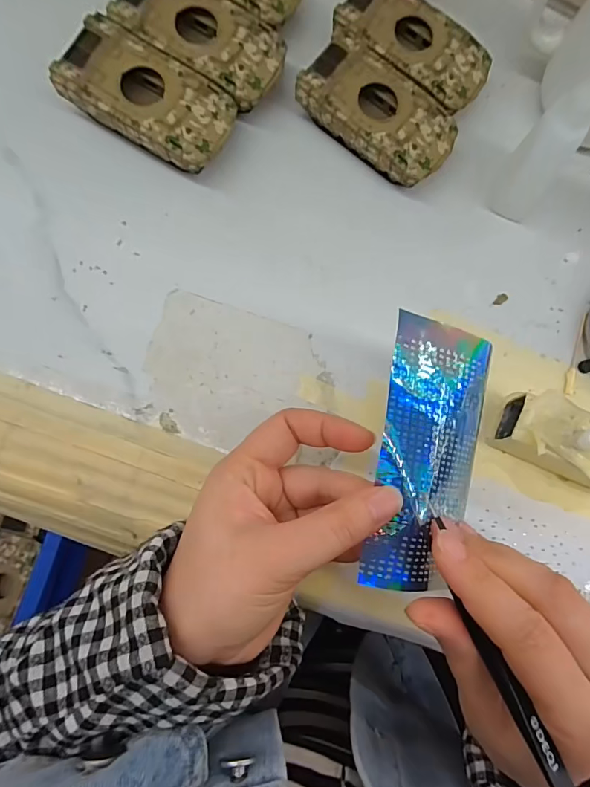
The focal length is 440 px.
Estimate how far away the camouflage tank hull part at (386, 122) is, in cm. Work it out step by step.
Edge pixels: (312, 63), (442, 163)
Real size ≈ 10.4 cm
Size in pixels = √((442 - 312)² + (163 - 63)²) = 164 px
Distance = focal length · real size / size in pixels = 440 · 10.4 / 164 = 27.9 cm
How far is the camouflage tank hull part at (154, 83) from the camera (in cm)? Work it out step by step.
Edge pixels: (67, 48), (223, 145)
Real size ≈ 10.9 cm
Size in pixels = √((223 - 67)² + (145 - 48)²) = 184 px
Distance = focal length · real size / size in pixels = 440 · 10.9 / 184 = 26.1 cm
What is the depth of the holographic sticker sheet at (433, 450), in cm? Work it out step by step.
Edge pixels: (445, 324), (404, 591)
Real size ≈ 12.1 cm
Size in pixels = √((445 - 404)² + (591 - 324)²) = 270 px
Distance = focal length · real size / size in pixels = 440 · 12.1 / 270 = 19.7 cm
